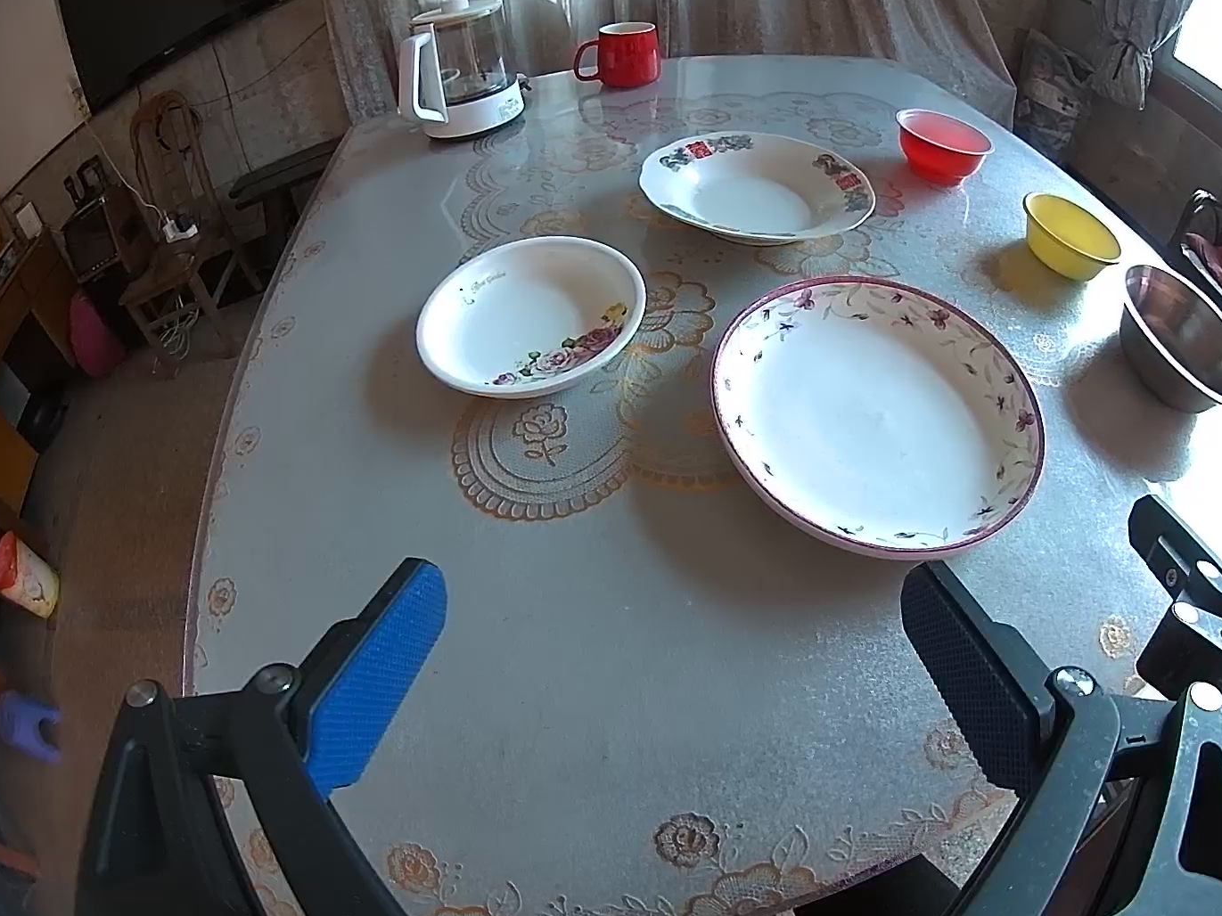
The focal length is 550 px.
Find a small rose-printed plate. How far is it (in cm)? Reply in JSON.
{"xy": [532, 315], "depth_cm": 37.0}
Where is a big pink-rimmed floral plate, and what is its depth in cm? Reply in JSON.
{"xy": [878, 416], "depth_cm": 31.2}
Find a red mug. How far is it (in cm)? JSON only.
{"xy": [621, 53], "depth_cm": 63.9}
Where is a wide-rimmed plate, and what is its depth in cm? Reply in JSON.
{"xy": [758, 189], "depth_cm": 47.6}
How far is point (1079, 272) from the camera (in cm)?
39.7
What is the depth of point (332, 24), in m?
1.215
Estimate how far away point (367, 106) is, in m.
1.485
